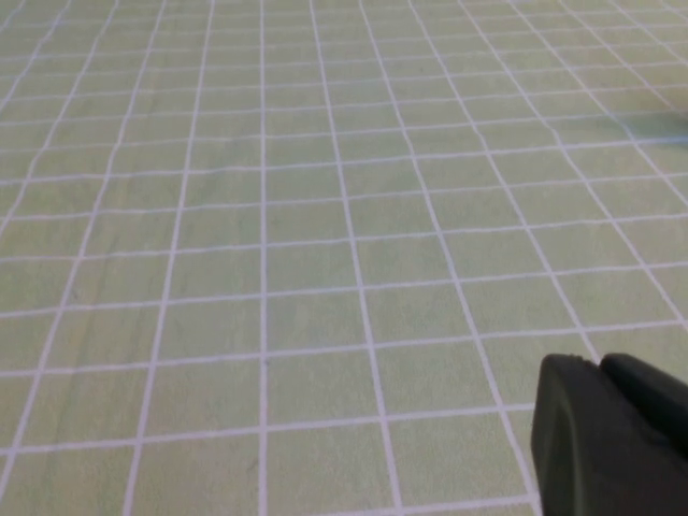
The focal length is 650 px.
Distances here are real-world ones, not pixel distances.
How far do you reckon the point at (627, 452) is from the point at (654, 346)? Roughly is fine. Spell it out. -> Two hundred thirty-two millimetres.
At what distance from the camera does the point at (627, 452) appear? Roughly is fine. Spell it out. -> Eighty-one millimetres.
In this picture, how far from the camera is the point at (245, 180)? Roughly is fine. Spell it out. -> Three hundred ninety-nine millimetres.
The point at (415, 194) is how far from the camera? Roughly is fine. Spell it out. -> Three hundred eighty-five millimetres.
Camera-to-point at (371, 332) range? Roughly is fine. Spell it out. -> Two hundred ninety-eight millimetres.
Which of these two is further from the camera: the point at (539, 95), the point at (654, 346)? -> The point at (539, 95).
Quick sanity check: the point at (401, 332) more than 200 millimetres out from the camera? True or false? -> True.
